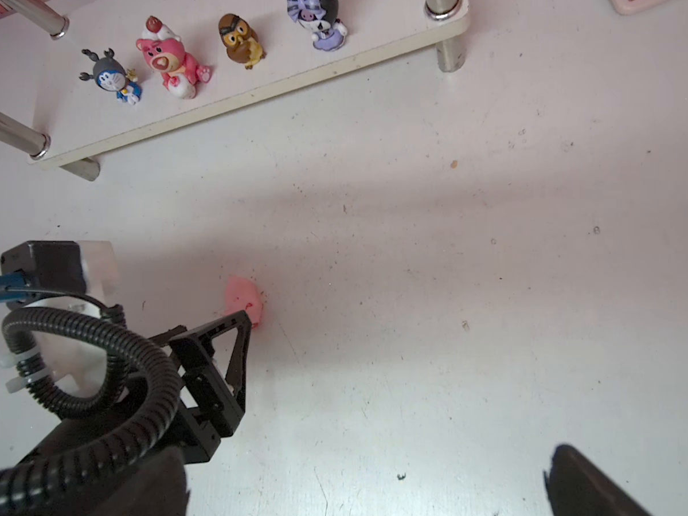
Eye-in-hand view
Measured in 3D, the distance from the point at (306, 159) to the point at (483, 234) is 20 cm.
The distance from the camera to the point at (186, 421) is 24 cm.
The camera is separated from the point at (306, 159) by 41 cm.
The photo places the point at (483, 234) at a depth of 33 cm.
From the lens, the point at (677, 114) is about 30 cm away.
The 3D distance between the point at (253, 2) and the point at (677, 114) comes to 40 cm.
